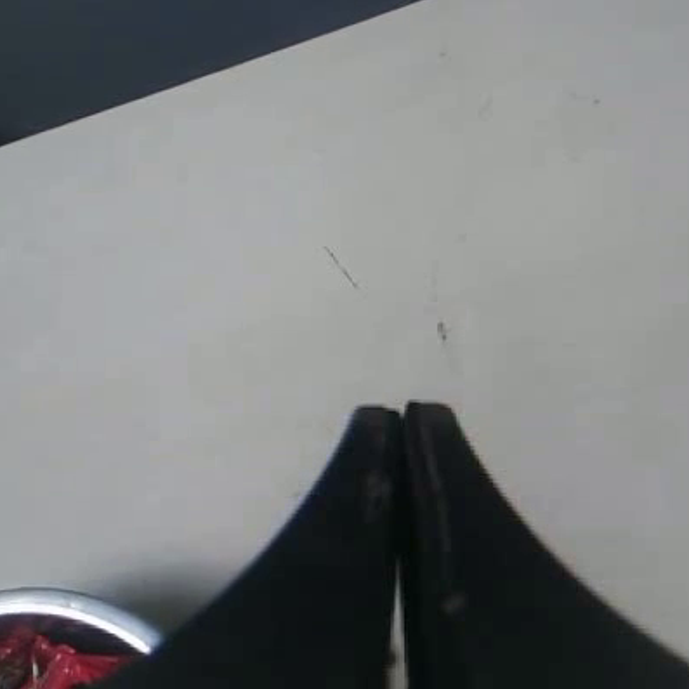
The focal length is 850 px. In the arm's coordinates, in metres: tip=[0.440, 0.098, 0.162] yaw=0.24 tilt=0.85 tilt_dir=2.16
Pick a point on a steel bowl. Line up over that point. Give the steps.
Steel bowl: pixel (84, 622)
Where the gripper would land: (596, 566)
Offset right in the image ≈ -0.166 m
Offset up in the image ≈ -0.018 m
Image right, in the arm's axes = (cos(yaw), sin(yaw)) = (cos(0.24), sin(0.24)) = (0.971, 0.238)
Image up, in the arm's axes = (-sin(yaw), cos(yaw)) = (-0.238, 0.971)
Move = offset right × image right + offset up × image up = -0.166 × (0.971, 0.238) + (-0.018) × (-0.238, 0.971) = (-0.157, -0.057) m
New position = tip + move = (0.440, 0.098) + (-0.157, -0.057) = (0.283, 0.041) m
Distance to move = √((-0.157)² + (-0.057)²) = 0.167 m
Already lined up (within 0.02 m)? 0.167 ≥ 0.02, so no
